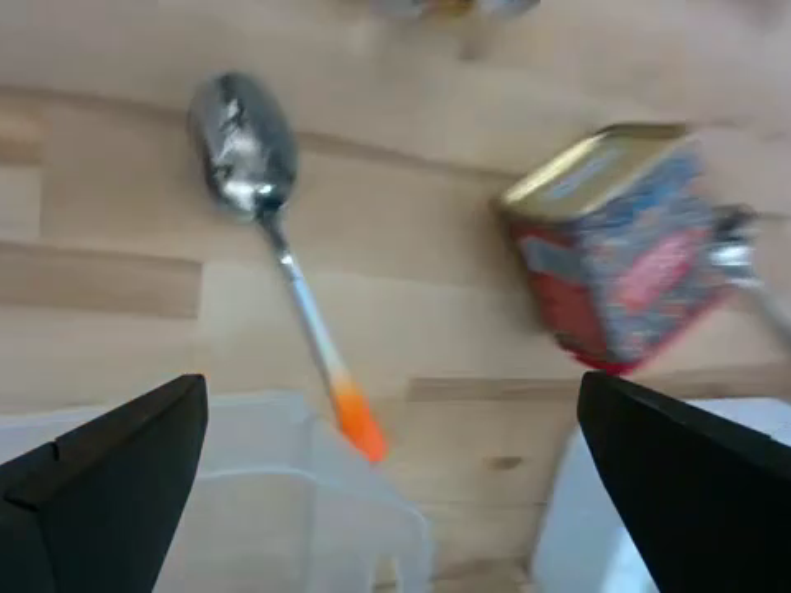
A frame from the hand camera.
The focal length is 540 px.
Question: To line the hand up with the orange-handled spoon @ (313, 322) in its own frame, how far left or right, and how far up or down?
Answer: 24 millimeters left / 25 millimeters down

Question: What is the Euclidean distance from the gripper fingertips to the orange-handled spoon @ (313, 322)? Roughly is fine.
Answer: around 107 millimeters

